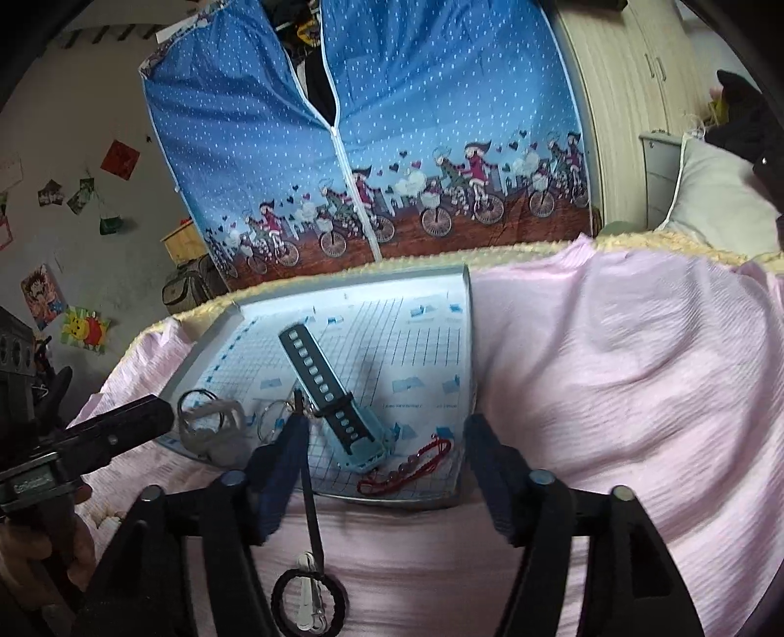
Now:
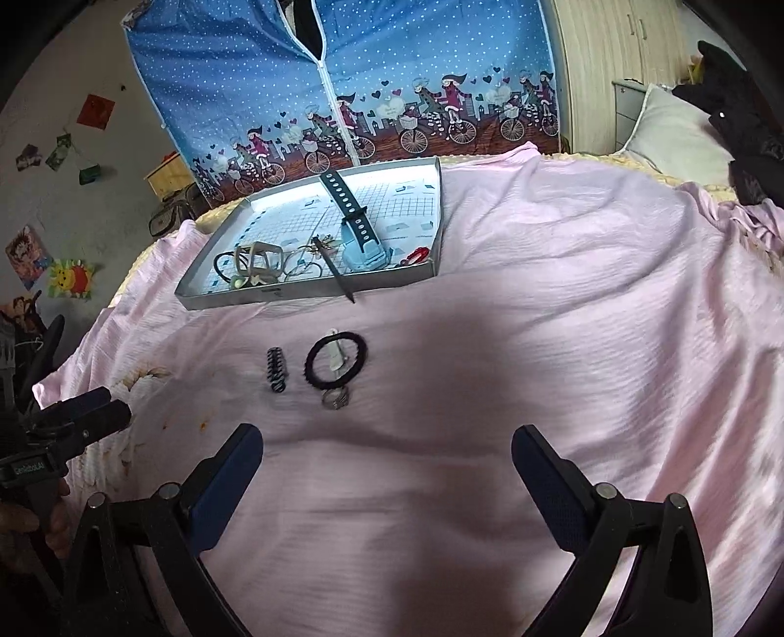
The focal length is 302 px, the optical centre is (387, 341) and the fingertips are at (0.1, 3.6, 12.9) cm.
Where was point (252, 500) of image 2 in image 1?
out of view
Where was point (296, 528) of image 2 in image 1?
out of view
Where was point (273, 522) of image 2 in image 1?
out of view
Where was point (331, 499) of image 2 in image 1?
out of view
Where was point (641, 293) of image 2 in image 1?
[731, 512]
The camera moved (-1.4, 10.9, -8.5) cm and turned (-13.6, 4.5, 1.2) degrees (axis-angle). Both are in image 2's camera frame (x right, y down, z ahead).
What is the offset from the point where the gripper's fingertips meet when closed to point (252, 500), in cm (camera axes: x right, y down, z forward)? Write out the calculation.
In image 1: out of view, so can't triangulate
Depth ≈ 15.7 cm
Right of the camera ≈ -8.5 cm
Down from the camera ≈ 10.0 cm
From the fingertips = (right, down, depth) − fingertips = (-8.5, 10.0, 15.7) − (0.1, 3.6, 12.9) = (-8.6, 6.4, 2.8) cm
Between the fingers? no
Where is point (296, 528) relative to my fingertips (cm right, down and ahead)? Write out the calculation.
In image 1: out of view, so can't triangulate
Depth ≈ 14.6 cm
Right of the camera ≈ -5.3 cm
Down from the camera ≈ 11.0 cm
From the fingertips = (right, down, depth) − fingertips = (-5.3, 11.0, 14.6) − (0.1, 3.6, 12.9) = (-5.4, 7.4, 1.7) cm
Between the fingers? no
